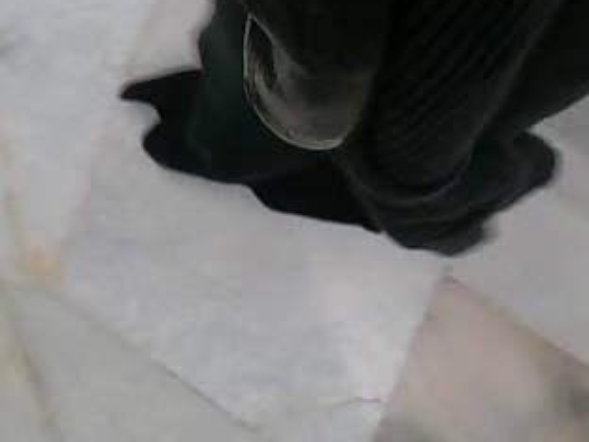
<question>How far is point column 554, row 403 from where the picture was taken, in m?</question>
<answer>0.642 m.</answer>
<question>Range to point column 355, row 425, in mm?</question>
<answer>652 mm.</answer>
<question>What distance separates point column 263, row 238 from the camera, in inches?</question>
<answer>25.0 in.</answer>
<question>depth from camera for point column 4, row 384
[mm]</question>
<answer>664 mm.</answer>
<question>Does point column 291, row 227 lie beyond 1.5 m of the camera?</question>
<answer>No.</answer>
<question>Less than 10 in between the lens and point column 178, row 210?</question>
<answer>No.</answer>
